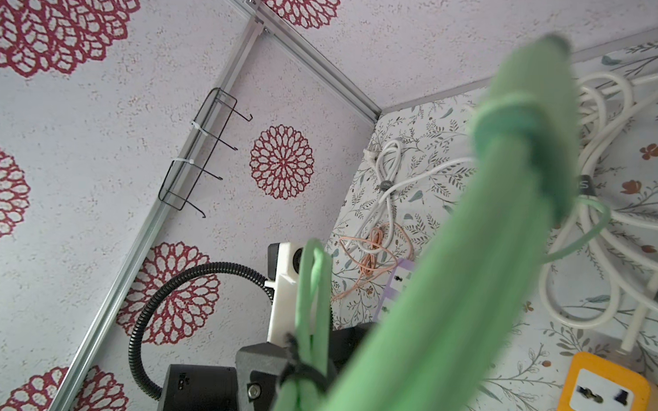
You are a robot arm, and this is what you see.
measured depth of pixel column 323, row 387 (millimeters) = 83
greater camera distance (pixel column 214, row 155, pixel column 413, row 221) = pixel column 214, row 155
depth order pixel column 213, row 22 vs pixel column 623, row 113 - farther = pixel column 213, row 22
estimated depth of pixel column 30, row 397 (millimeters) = 501
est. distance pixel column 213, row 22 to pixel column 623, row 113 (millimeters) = 681
